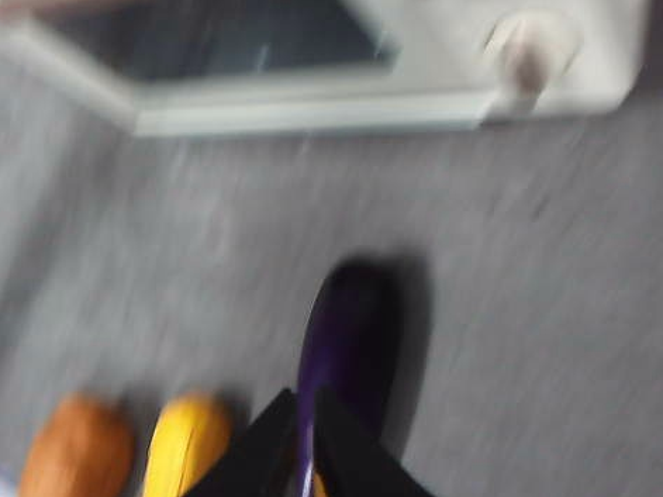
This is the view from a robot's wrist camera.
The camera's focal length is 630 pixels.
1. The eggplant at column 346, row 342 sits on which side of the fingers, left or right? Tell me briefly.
Right, that's it.
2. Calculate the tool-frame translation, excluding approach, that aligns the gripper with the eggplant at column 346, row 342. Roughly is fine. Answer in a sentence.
It's 21 mm to the right and 80 mm down.
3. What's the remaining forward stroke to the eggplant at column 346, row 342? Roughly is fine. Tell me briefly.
About 168 mm along the axis.
